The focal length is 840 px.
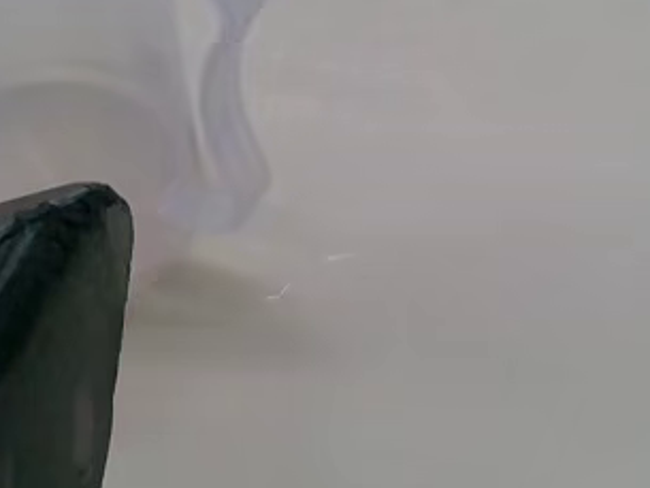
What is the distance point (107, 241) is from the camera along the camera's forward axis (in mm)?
91

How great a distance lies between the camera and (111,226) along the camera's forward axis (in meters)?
0.094

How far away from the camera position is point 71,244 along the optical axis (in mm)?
79

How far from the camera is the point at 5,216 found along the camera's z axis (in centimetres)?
7.8
